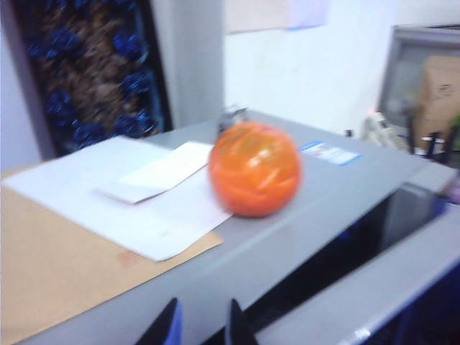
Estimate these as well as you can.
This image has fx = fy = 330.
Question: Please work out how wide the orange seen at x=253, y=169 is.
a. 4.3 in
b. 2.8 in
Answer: b

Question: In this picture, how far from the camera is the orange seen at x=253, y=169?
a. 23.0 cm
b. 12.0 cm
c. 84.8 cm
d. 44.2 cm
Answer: a

